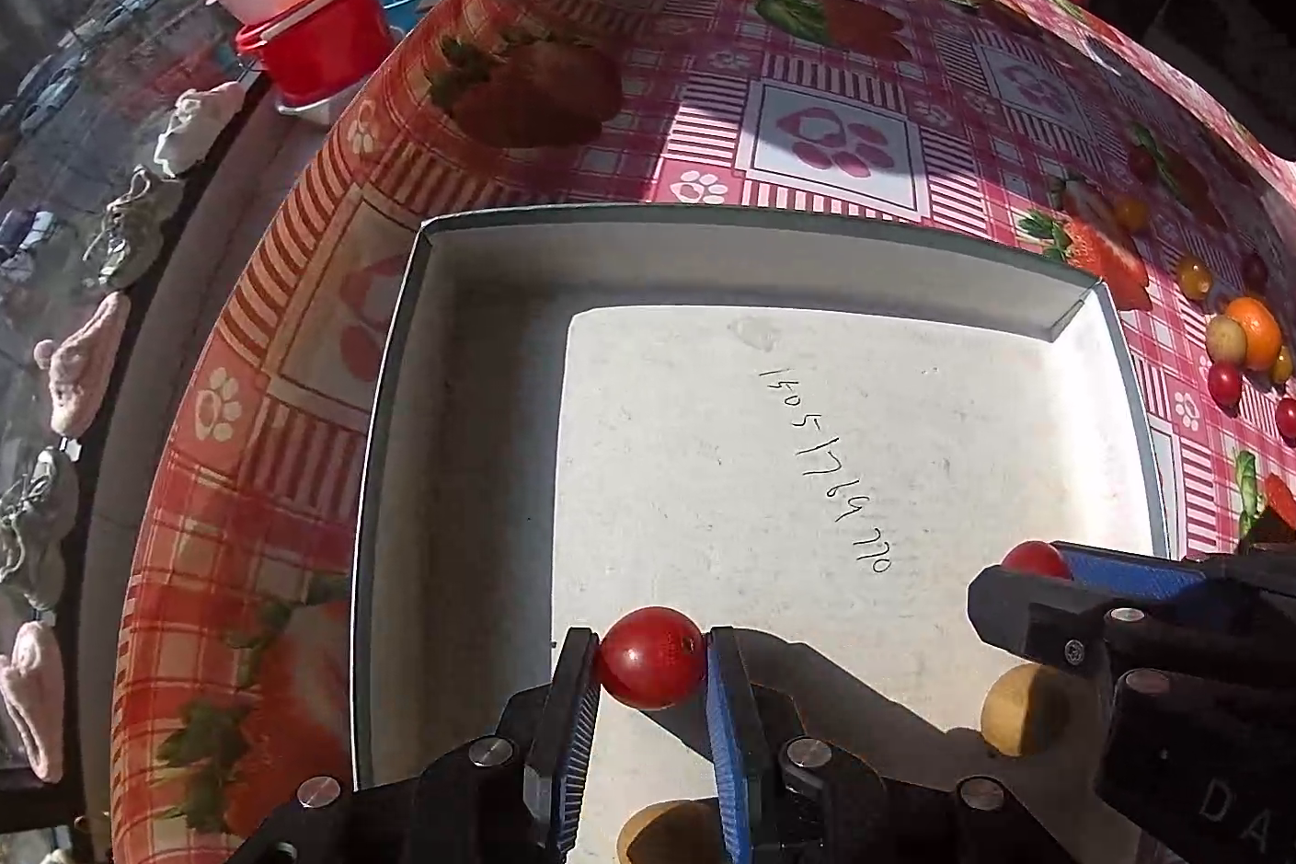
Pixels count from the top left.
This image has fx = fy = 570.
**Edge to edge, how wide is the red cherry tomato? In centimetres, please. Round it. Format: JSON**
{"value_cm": 2}

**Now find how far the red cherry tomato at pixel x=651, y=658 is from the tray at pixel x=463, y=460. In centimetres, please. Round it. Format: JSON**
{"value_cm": 8}

